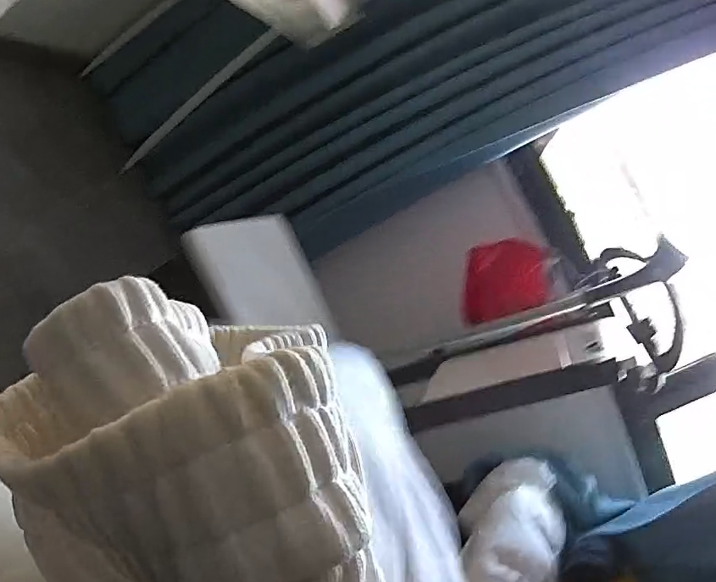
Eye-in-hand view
Is the spot at pixel x=334, y=314 in front of the spot at pixel x=611, y=78, as seen from the camera?
=> No.
Is the spot at pixel x=512, y=219 in front of the spot at pixel x=42, y=247, as seen from the camera?
=> No.
Is the spot at pixel x=389, y=274 in front of the spot at pixel x=439, y=576, as seen from the camera?
=> No.
